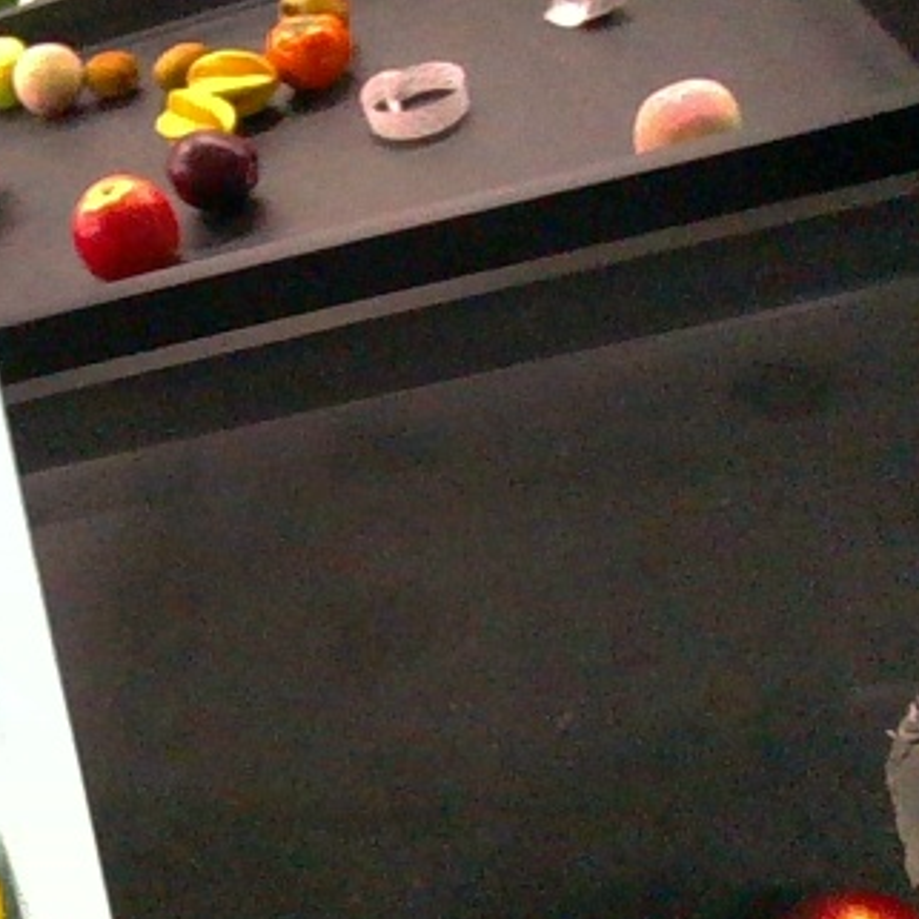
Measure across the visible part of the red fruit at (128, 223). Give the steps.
Physical size ≈ 8.9 cm
Edge pixels: (76, 239), (172, 210)
Apparent size = sqrt((172 - 76)^2 + (239 - 210)^2) = 100 px
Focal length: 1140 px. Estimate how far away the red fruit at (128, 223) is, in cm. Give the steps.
Depth = focal length * physical size / apparent size = 1140 * 8.9 / 100 = 101.5 cm
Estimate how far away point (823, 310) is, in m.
0.756
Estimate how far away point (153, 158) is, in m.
1.180
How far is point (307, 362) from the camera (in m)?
0.797
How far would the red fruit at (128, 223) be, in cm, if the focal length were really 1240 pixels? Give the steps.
Depth = focal length * physical size / apparent size = 1240 * 8.9 / 100 = 110.4 cm
